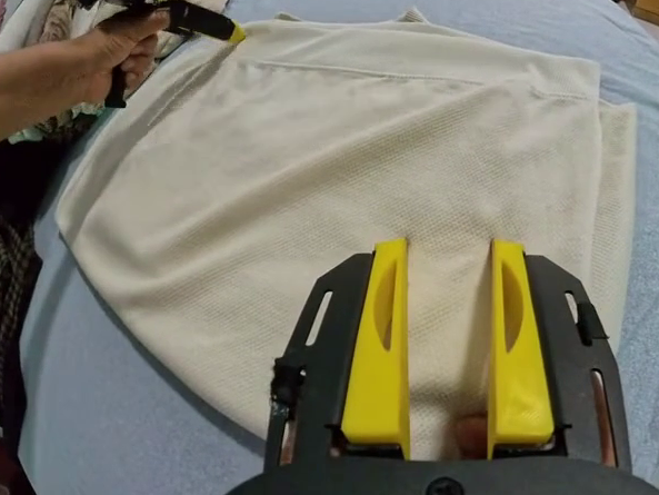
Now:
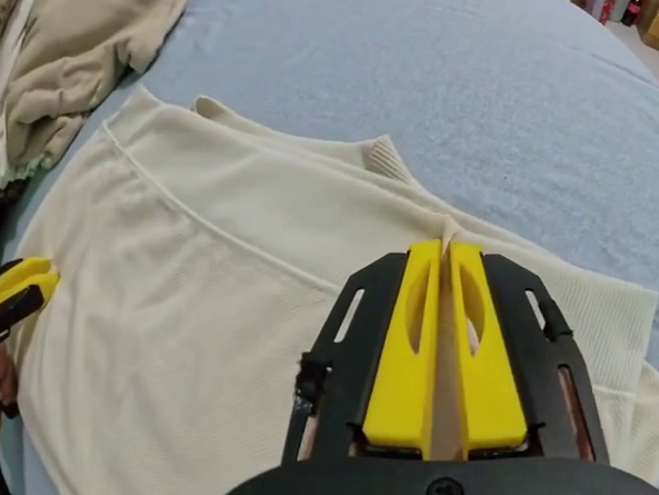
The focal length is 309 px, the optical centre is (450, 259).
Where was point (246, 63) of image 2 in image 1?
[306, 6]
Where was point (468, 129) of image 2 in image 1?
[469, 15]
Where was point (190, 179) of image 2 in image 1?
[284, 48]
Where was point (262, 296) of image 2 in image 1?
[345, 82]
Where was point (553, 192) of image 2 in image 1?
[529, 36]
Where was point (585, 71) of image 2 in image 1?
out of view
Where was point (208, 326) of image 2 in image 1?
[304, 99]
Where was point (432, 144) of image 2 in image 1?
[447, 21]
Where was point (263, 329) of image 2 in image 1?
[346, 96]
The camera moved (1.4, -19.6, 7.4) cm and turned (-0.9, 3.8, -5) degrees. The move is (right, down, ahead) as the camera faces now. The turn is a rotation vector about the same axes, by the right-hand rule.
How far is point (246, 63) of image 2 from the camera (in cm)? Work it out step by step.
Match in image 1: (306, 6)
Lens distortion: too large to triangulate
Depth by eye: about 25.5 cm
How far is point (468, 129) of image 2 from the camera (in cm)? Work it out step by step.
Match in image 1: (469, 15)
Lens distortion: too large to triangulate
Depth by eye: about 23.1 cm
